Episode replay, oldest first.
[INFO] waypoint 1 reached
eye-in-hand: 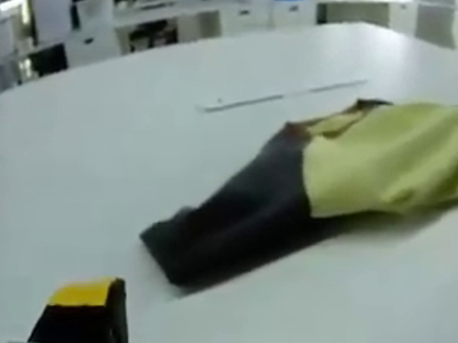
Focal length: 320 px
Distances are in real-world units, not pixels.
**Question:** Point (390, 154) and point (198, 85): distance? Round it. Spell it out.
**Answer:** Forty-four centimetres

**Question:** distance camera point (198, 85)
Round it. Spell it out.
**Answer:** Sixty-one centimetres

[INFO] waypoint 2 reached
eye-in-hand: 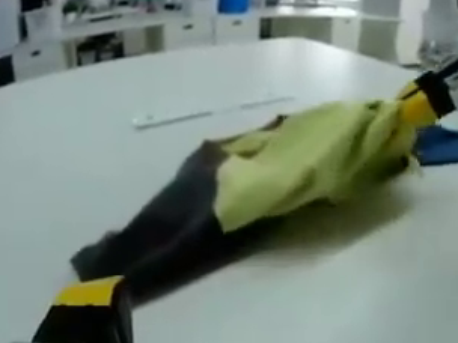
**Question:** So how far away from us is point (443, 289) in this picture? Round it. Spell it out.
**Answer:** Nineteen centimetres

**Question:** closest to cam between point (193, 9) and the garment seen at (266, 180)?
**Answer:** The garment seen at (266, 180)

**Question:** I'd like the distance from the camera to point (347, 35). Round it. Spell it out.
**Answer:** Two hundred eighty-two centimetres

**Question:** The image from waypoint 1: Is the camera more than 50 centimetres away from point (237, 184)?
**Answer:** No

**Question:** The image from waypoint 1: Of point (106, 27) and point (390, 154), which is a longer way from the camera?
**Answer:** Point (106, 27)

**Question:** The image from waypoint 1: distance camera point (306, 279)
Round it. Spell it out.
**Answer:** Twenty-one centimetres

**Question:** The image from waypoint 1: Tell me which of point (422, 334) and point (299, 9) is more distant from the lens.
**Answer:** Point (299, 9)

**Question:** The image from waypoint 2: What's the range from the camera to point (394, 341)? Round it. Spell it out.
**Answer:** Seventeen centimetres

